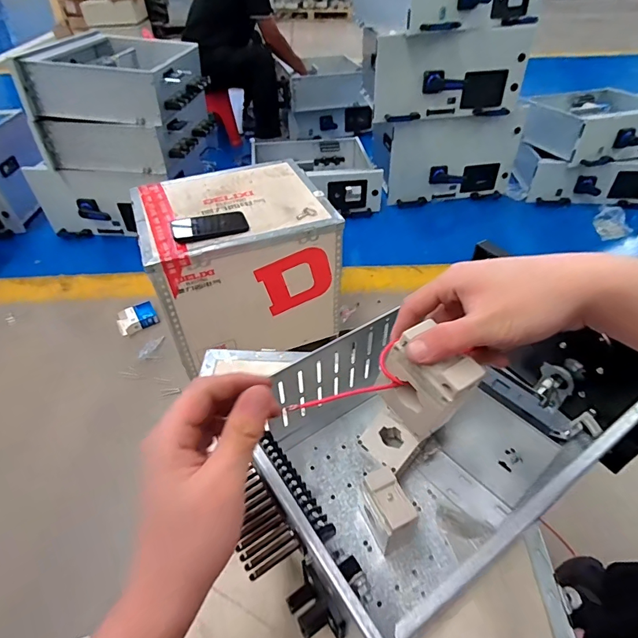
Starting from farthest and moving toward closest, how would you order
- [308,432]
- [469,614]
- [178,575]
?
[308,432], [469,614], [178,575]

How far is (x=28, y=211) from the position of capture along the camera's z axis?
186.2 centimetres

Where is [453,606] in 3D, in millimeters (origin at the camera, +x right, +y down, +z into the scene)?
(137, 292, 415)

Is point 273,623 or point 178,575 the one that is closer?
point 178,575

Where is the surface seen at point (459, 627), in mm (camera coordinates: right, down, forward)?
(139, 305, 404)

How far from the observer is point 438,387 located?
295 millimetres

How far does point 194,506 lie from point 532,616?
0.39 m

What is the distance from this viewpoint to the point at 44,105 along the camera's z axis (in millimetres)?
1418

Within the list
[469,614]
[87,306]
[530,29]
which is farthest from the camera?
[530,29]

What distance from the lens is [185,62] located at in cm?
166.8

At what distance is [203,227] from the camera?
930 millimetres

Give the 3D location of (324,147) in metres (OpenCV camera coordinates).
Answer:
(0.029, -0.847, 2.048)

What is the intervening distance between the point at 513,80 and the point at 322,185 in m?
0.82

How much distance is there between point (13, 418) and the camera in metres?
1.23

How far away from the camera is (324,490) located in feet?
1.64

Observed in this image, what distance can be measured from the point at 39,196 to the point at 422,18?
61.36 inches

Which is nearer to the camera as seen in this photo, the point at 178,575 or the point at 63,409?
the point at 178,575

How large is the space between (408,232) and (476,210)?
32.8 cm

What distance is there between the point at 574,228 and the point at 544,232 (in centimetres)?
11.1

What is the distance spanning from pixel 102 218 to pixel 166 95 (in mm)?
560

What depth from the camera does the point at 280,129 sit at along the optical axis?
91.36 inches

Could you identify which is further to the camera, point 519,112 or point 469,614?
point 519,112

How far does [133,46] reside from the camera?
1.68 meters
